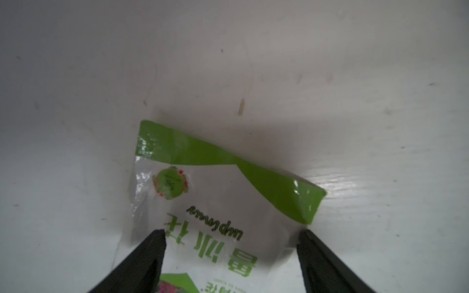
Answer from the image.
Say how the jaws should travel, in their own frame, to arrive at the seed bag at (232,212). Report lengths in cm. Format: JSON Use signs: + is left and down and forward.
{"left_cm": 0.0, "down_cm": -1.4, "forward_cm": 0.4}
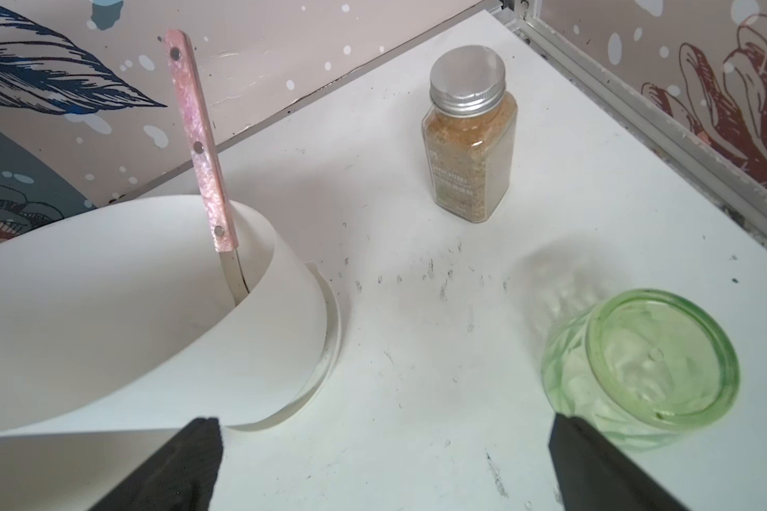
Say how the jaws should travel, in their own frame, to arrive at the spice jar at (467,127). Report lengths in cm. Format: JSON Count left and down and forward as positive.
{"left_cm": -4.8, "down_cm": -4.7, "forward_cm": 15.4}
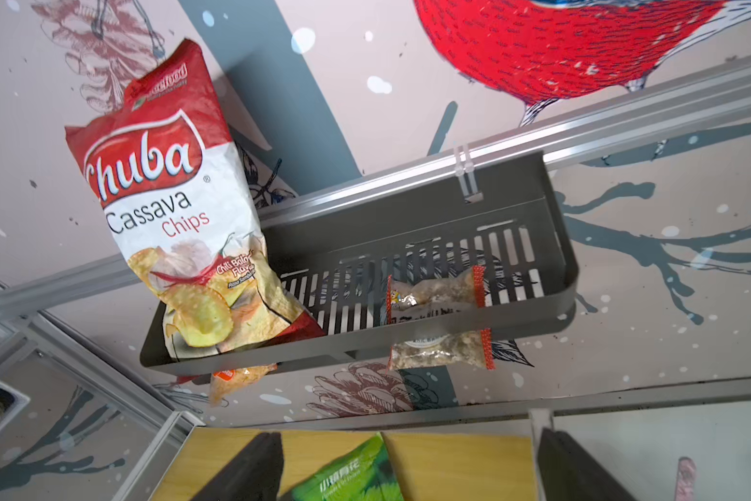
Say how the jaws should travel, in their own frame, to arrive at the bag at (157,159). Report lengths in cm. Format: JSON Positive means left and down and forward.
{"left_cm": 21.1, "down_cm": -3.9, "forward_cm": 21.1}
